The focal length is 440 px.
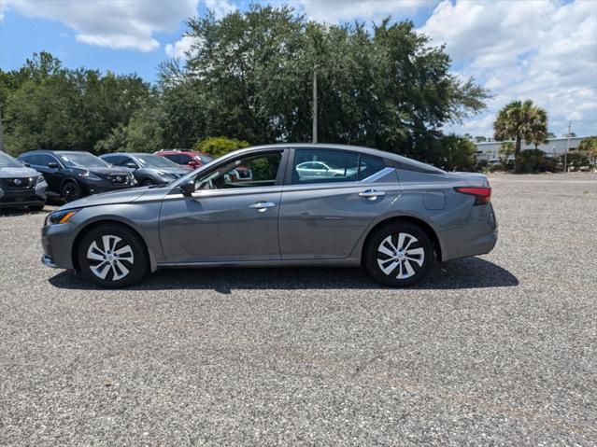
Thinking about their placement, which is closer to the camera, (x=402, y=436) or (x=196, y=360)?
(x=402, y=436)

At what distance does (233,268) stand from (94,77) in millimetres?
55984

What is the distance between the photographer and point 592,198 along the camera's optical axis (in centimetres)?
1320

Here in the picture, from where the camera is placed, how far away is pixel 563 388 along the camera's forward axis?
2.73 meters

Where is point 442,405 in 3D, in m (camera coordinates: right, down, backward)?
(0.84, 1.07, -2.58)

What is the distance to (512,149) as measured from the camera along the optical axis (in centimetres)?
4266

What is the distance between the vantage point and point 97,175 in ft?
38.2

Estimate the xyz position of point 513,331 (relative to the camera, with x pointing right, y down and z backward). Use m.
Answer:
(1.75, 0.88, -3.57)

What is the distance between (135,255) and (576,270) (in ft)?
16.9

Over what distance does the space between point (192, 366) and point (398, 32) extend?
32.9 metres

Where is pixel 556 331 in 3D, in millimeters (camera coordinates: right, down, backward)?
(2081, 875, -3551)

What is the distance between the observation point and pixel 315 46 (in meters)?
28.0

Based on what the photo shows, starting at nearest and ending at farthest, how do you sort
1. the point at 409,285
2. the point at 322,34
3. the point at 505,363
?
the point at 505,363 → the point at 409,285 → the point at 322,34

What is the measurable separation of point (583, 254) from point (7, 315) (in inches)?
272

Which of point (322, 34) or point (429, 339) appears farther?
point (322, 34)

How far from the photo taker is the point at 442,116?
3350cm

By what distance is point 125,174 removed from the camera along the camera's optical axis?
1194 cm

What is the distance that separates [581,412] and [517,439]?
1.70ft

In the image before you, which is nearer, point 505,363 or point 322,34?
point 505,363

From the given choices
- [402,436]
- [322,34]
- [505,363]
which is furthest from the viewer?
[322,34]

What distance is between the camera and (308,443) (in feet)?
7.38

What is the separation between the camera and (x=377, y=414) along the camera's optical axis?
2.49 meters

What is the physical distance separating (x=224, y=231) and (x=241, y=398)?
7.28 ft
